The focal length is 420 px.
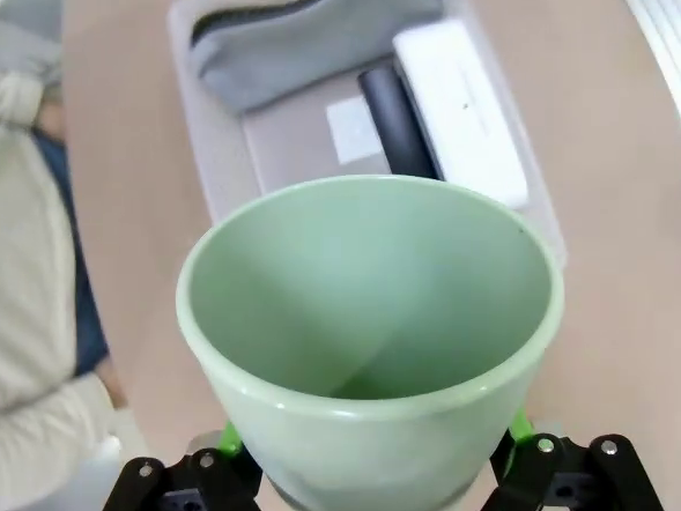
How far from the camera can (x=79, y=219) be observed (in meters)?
0.409

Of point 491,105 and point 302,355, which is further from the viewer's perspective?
point 491,105

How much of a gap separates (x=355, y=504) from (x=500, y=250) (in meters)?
0.072

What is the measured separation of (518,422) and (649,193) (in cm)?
28.7

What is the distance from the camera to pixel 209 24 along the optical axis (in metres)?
0.258

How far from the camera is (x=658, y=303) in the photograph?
0.916 ft

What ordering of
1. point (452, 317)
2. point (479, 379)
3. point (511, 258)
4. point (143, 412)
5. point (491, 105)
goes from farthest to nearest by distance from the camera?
point (143, 412) > point (491, 105) > point (452, 317) > point (511, 258) > point (479, 379)

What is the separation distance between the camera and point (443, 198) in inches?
4.48

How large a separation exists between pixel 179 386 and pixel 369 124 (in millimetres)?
304

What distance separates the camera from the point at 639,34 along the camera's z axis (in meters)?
0.273

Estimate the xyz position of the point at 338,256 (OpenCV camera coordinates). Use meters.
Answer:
(-0.001, 0.000, 0.126)

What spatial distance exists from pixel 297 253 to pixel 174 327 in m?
0.307

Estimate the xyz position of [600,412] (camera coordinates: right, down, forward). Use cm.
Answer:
(22.2, 13.3, 29.2)

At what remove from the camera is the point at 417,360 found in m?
0.137

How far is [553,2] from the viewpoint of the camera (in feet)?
0.955

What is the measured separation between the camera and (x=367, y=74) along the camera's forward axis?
27.2 centimetres

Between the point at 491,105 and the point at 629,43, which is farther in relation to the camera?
the point at 629,43

